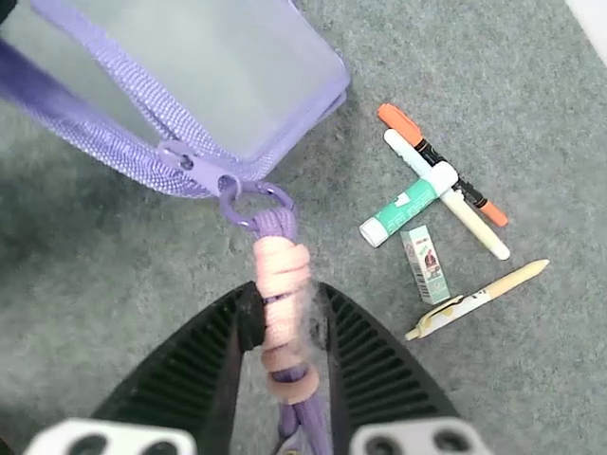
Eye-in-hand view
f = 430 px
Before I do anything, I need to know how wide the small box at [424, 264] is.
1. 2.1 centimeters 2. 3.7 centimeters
1. 2.1 centimeters
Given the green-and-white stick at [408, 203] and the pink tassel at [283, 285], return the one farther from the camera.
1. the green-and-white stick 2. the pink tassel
1. the green-and-white stick
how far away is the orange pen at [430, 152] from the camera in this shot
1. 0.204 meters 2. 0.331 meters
2. 0.331 meters
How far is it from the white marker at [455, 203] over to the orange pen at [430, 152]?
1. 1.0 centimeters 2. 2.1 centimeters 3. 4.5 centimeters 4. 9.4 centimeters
3. 4.5 centimeters
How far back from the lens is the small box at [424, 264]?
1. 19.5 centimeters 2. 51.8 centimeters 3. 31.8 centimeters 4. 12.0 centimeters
3. 31.8 centimeters
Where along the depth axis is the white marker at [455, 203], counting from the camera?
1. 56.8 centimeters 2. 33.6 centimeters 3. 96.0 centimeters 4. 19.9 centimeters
2. 33.6 centimeters
